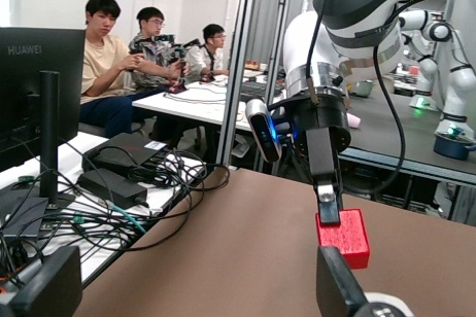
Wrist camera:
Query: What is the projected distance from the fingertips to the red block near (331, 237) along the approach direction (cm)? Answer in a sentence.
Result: The gripper's remaining advance to be level with the red block near (331, 237) is 35.4 cm.
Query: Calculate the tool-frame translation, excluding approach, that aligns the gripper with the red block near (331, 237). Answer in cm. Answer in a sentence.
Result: The gripper should go 15.0 cm to the right and 14.7 cm down.
